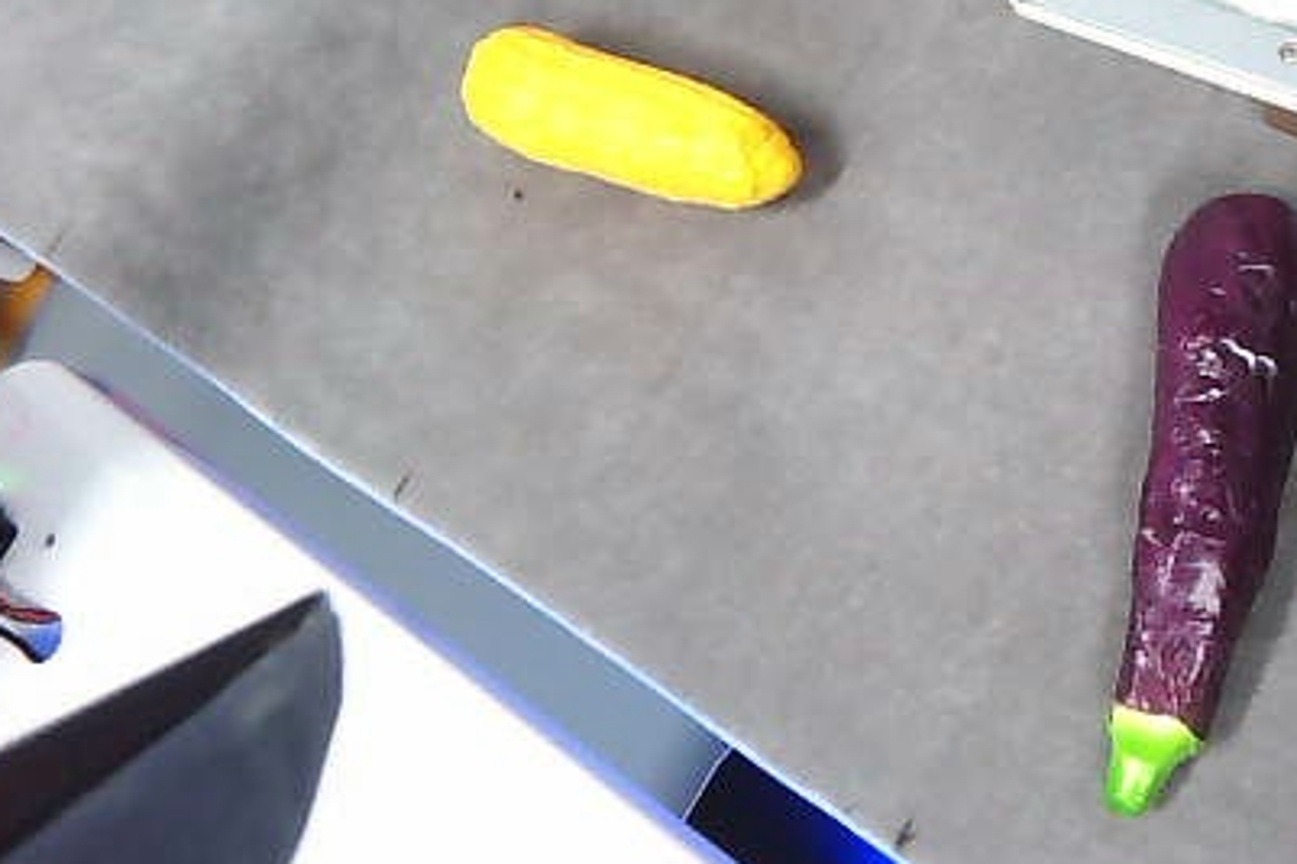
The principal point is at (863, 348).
Query: Where in 3D space is the yellow corn cob, relative to the camera? Use the camera axes x right, y down, z forward and give the answer in millimeters.
Result: (-96, -80, 484)
Query: Camera-frame coordinates of the eggplant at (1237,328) (x right, y down, z forward), in millimeters?
Result: (98, -5, 382)
